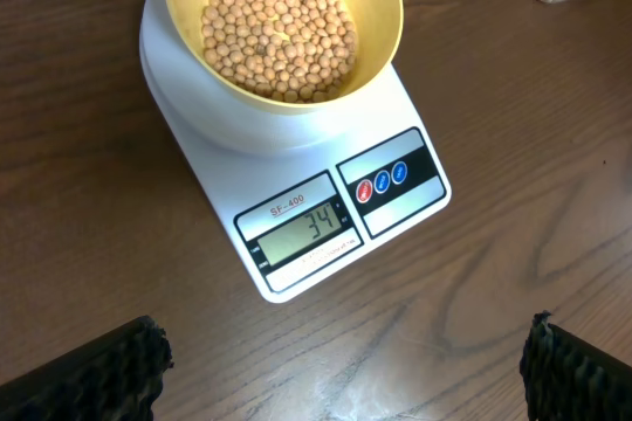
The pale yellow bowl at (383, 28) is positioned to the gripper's right.
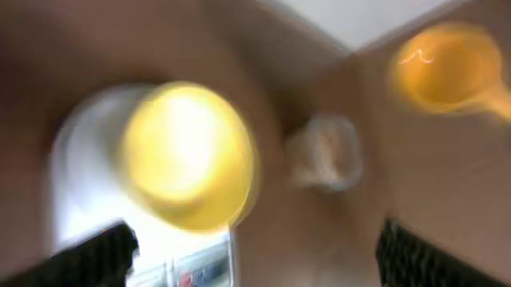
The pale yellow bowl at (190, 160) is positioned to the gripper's left.
